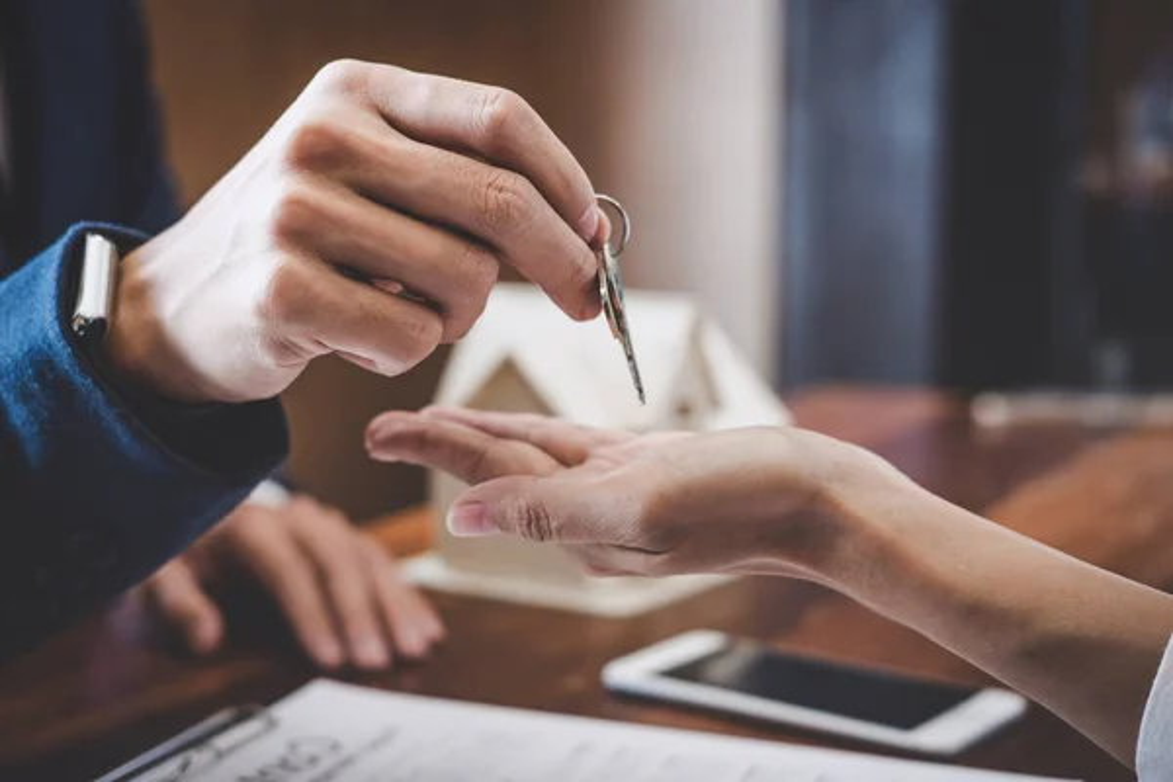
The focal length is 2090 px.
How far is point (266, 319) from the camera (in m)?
0.585
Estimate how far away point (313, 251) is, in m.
0.581
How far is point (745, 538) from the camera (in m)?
0.611
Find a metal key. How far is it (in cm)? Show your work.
Location: (616, 292)
Opposite edges: (607, 196), (640, 403)
Span in pixels = √((640 - 607)² + (403 - 196)²) = 210 px
Actual span ≈ 6.1 cm
Distance from the camera = focal length × actual span / span in pixels = 2090 × 6.1 / 210 = 60.7 cm
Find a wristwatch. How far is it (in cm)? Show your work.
Location: (96, 290)
Opposite edges: (88, 345), (102, 237)
Span in pixels = √((102 - 88)² + (345 - 237)²) = 109 px
Actual span ≈ 3.3 cm
Distance from the camera = focal length × actual span / span in pixels = 2090 × 3.3 / 109 = 63.3 cm
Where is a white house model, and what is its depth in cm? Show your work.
Location: (591, 397)
Opposite edges: (466, 589), (681, 296)
Span in pixels = √((681 - 466)² + (589 - 296)²) = 363 px
Actual span ≈ 15.9 cm
Distance from the camera = focal length × actual span / span in pixels = 2090 × 15.9 / 363 = 91.5 cm
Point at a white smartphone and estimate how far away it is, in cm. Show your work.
Location: (814, 693)
Opposite edges: (614, 661), (1013, 720)
Span in pixels = √((1013 - 614)² + (720 - 661)²) = 403 px
Actual span ≈ 13.8 cm
Distance from the camera = focal length × actual span / span in pixels = 2090 × 13.8 / 403 = 71.6 cm
